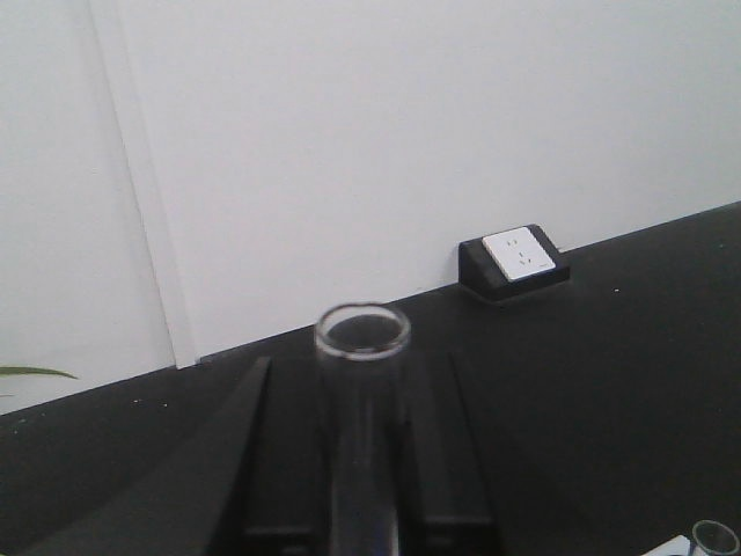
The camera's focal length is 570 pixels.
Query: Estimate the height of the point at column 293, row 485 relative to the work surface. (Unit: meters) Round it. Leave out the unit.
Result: 0.34
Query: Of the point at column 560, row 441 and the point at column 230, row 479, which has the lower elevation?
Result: point at column 560, row 441
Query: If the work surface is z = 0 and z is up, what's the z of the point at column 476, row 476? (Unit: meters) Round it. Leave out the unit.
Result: 0.34
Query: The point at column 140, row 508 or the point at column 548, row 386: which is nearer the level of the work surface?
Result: point at column 548, row 386
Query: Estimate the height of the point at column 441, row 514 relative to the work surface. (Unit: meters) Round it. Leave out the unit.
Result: 0.34
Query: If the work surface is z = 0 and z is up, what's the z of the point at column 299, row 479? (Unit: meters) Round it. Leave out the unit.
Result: 0.34
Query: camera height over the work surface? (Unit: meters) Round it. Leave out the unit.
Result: 0.40
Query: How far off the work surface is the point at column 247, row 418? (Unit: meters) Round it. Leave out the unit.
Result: 0.34
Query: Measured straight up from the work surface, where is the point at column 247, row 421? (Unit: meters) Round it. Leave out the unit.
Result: 0.34
